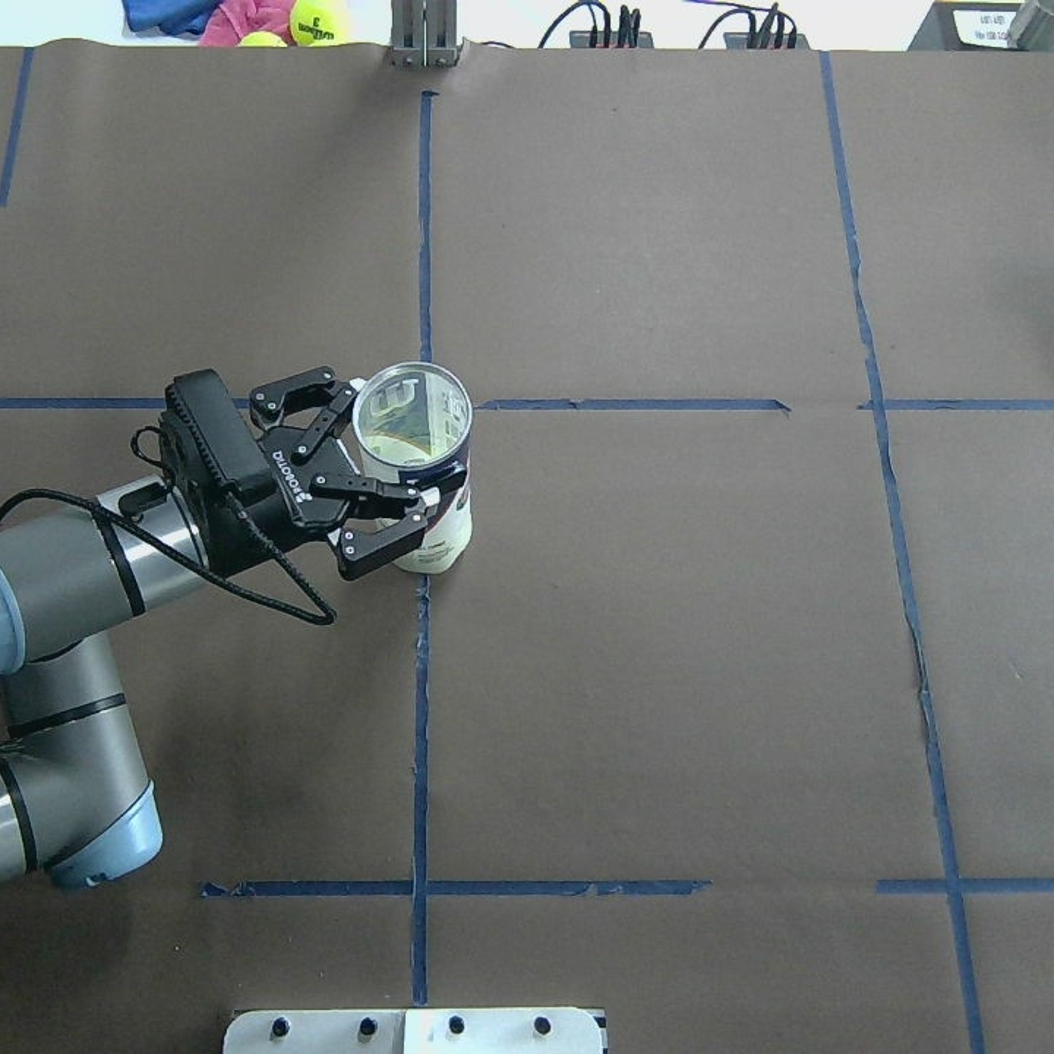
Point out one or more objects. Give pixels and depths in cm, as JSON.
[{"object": "blue cloth", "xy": [174, 18], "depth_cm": 117.4}, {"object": "yellow spare tennis ball", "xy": [312, 22], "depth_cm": 112.1}, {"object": "aluminium frame post", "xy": [422, 31], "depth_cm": 98.8}, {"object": "small metal cup", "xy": [1037, 24], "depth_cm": 106.9}]
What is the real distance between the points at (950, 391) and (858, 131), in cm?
29.4
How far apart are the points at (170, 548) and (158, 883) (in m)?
0.31
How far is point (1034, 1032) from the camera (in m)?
0.73
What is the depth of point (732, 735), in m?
0.80
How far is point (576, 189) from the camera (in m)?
0.98
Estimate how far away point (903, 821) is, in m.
0.78
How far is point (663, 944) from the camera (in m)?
0.74
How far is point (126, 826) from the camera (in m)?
0.65
